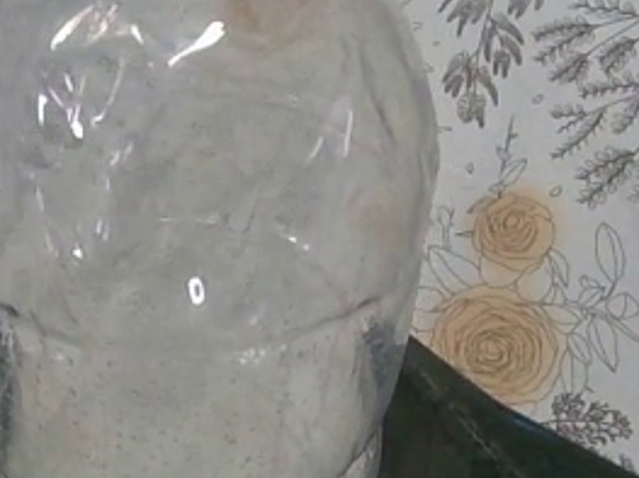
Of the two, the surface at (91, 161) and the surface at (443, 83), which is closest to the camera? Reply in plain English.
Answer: Should be the surface at (91, 161).
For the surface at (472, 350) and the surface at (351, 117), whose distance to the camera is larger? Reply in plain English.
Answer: I think the surface at (472, 350).
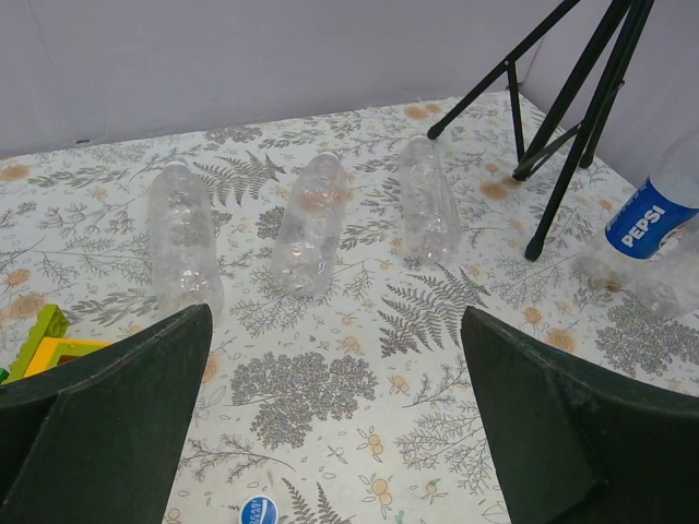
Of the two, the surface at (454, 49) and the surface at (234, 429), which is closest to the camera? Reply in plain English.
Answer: Should be the surface at (234, 429).
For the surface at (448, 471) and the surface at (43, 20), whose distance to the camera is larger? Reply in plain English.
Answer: I think the surface at (43, 20).
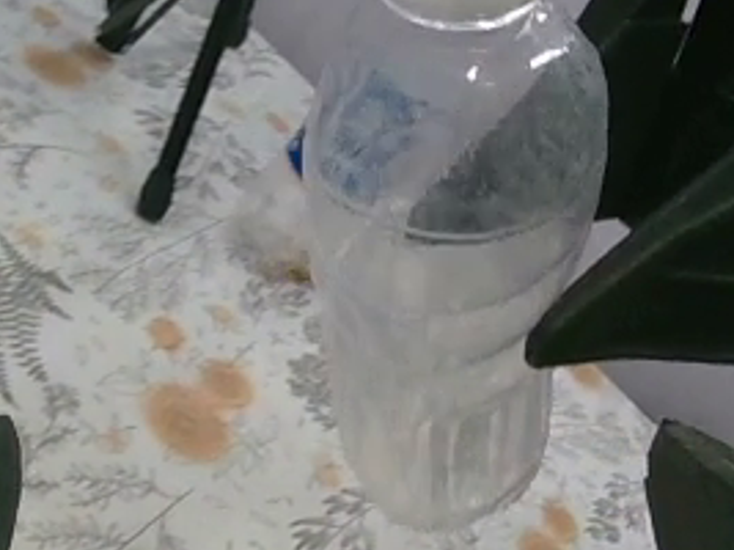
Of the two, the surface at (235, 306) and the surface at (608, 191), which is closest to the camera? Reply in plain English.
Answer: Should be the surface at (608, 191).
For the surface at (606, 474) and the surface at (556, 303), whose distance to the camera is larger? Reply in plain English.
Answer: I think the surface at (606, 474).
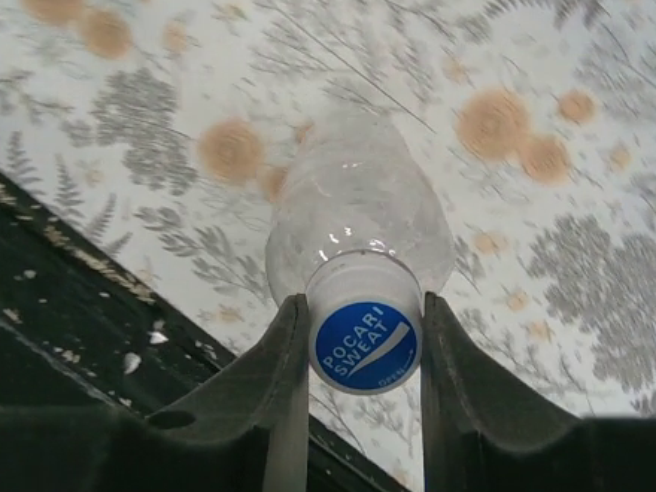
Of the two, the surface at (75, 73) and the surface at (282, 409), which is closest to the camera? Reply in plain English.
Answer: Should be the surface at (282, 409).
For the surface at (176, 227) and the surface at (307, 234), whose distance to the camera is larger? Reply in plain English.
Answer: I think the surface at (176, 227).
